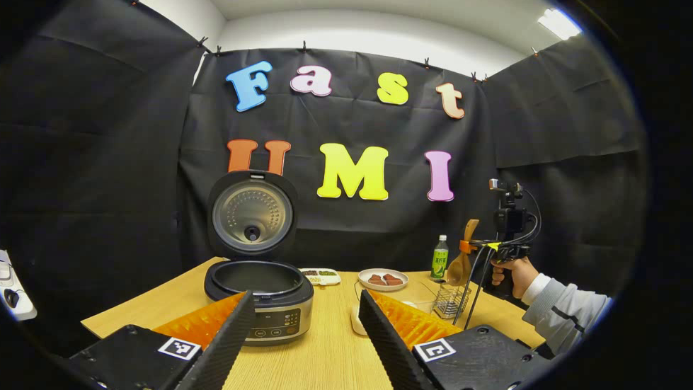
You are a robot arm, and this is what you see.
Prompt: Find the real distance, not the image one, between pixel (431, 170) and pixel (199, 106). Report lengths in inches. A rough figure will do. Leave out the unit.
Response: 52

Prompt: I want to know how far pixel (161, 141) is from pixel (436, 78). Report lengths in inches. A rough figure will do. Leave out the unit.
Response: 65

Prompt: Please tell me the depth of pixel (199, 106) as seen from the camera. Report lengths in inches. A rough figure will do. Leave out the unit.
Response: 38

Prompt: Not the pixel distance, the real one: how far is pixel (439, 262) from pixel (332, 145) (inches)? A rough figure will do. Leave out the unit.
Response: 31

Prompt: For my depth test, please say which of pixel (431, 170) and pixel (161, 141) is the farther object.
Response: pixel (431, 170)

Prompt: Camera distance of pixel (439, 262) (inches)? A rough figure will do. Leave out the unit.
Response: 33

Prompt: what depth is pixel (374, 236) at
Report lengths in inches. A rough figure will do. Leave out the unit.
Response: 42

Prompt: What depth does the camera see pixel (332, 145) at (inches)? A rough figure will do. Leave out the unit.
Response: 43

